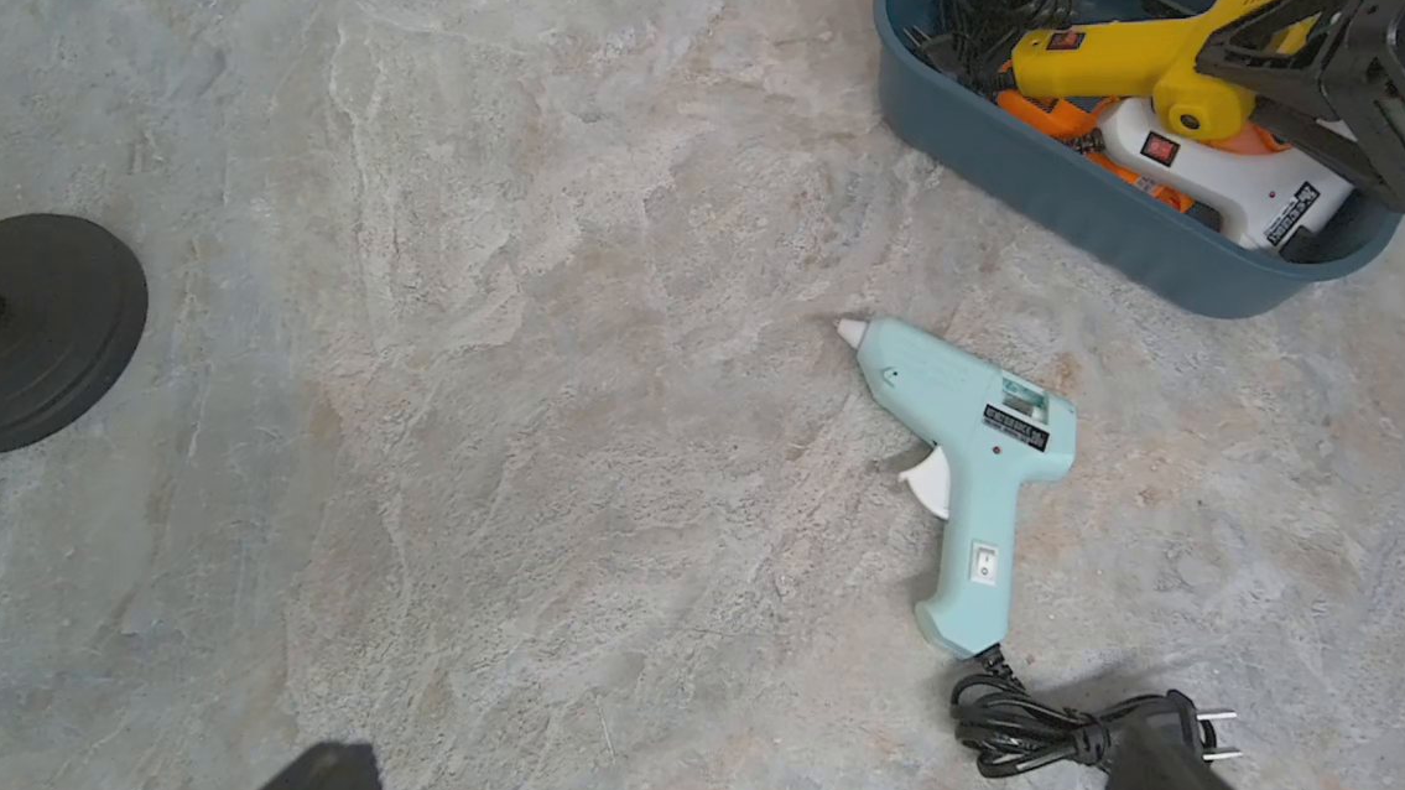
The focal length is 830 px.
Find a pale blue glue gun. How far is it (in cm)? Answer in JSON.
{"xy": [995, 425], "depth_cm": 34.5}
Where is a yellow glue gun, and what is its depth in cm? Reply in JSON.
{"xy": [1127, 58], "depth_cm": 37.6}
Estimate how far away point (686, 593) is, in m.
0.340
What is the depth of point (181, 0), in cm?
47.6
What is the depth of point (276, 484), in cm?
36.0
